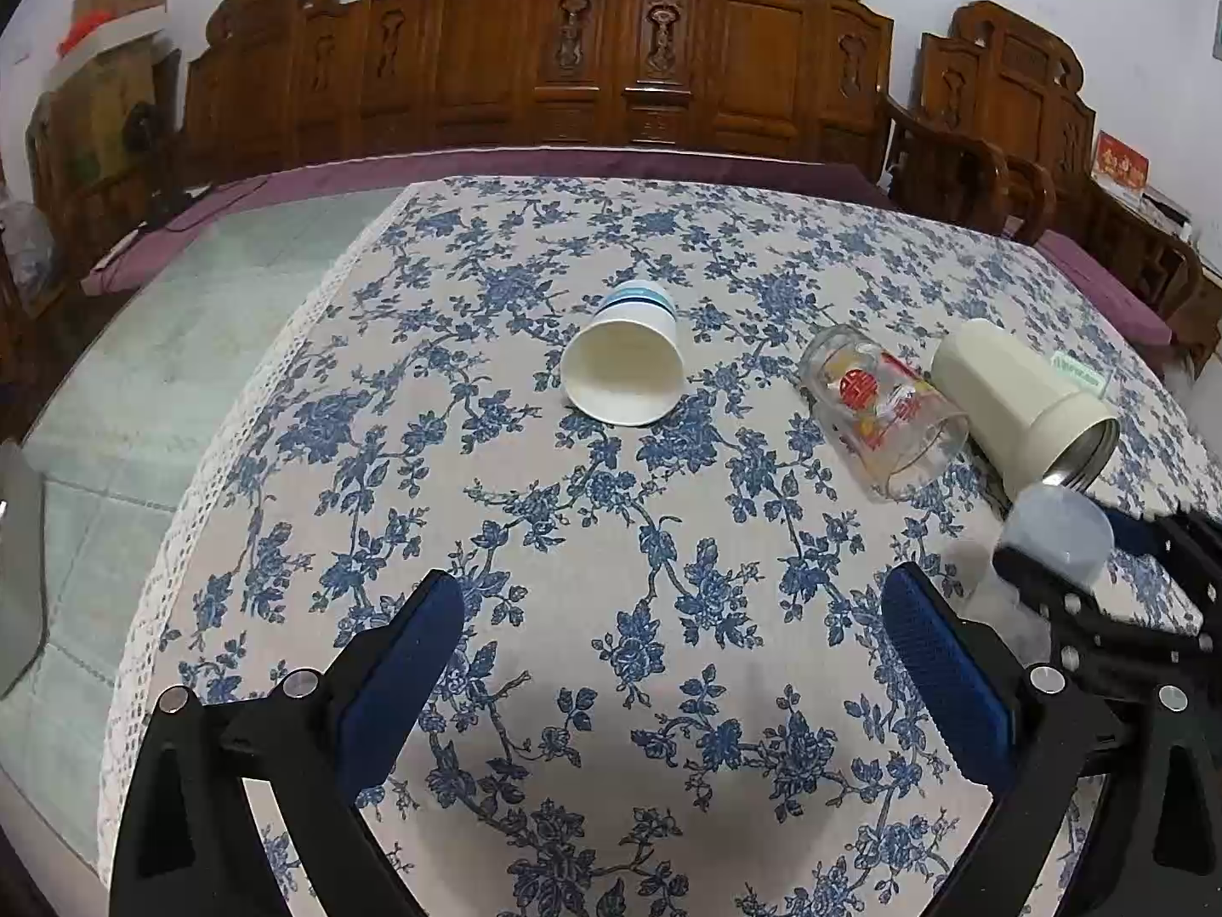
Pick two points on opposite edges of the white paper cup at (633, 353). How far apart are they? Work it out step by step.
True size: about 6.8 cm
Edges: (560, 366), (676, 347)
Size in the image = sqrt((676 - 560)^2 + (366 - 347)^2) = 118 px
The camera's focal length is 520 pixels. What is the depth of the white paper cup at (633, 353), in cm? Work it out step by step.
Depth = focal length * true size / size in the image = 520 * 6.8 / 118 = 30.0 cm
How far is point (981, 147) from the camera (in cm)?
72.7
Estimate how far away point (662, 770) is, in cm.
17.7
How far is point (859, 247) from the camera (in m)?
0.560
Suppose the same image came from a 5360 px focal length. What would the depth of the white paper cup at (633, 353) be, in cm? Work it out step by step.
Depth = focal length * true size / size in the image = 5360 * 6.8 / 118 = 308.9 cm
